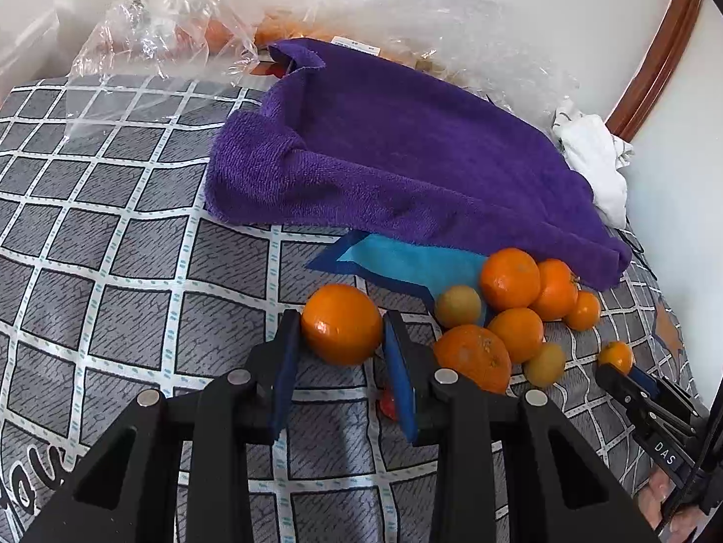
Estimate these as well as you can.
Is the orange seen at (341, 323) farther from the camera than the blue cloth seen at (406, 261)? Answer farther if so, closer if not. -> Closer.
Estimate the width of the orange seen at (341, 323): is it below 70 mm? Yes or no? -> Yes.
